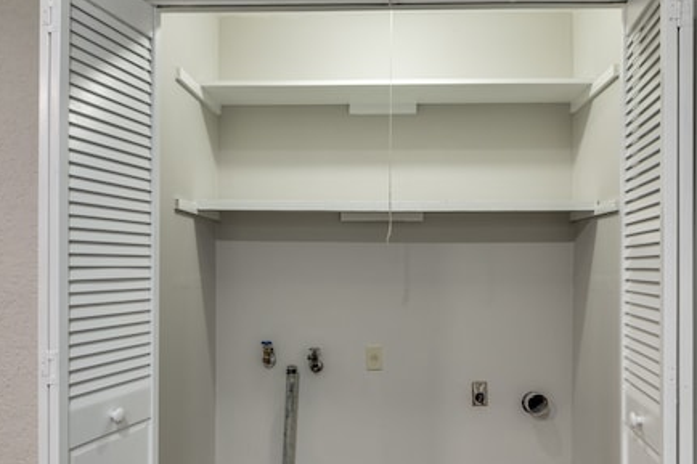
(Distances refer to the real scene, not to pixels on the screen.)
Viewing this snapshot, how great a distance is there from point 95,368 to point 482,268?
1.80 m

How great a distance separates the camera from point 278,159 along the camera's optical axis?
3.02 m

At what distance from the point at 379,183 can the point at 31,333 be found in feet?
5.32

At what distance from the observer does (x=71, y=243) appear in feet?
5.06

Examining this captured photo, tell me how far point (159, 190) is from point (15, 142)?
0.43m

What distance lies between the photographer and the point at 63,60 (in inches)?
59.9

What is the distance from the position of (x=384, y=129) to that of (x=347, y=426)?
1.40 metres

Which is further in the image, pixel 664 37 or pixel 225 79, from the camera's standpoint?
pixel 225 79

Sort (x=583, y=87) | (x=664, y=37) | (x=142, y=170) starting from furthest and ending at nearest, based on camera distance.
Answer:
(x=583, y=87) > (x=142, y=170) > (x=664, y=37)

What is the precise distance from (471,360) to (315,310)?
0.76 meters

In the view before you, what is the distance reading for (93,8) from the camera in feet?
5.42

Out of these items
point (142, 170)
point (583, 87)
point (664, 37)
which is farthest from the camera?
point (583, 87)

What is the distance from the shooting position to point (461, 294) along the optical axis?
9.56 ft

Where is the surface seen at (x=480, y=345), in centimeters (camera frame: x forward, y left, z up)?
(290, -61, -53)

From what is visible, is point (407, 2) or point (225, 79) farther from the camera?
point (225, 79)

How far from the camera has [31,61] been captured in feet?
6.22

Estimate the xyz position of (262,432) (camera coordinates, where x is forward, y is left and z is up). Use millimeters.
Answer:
(2968, 403, -945)

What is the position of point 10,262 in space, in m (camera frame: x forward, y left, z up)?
(1.87, 0.96, -0.09)

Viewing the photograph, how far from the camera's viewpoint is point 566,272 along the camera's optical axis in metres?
2.87

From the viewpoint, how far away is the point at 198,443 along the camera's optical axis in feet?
8.91

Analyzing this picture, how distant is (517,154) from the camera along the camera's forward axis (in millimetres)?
2919

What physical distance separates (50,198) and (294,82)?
143cm
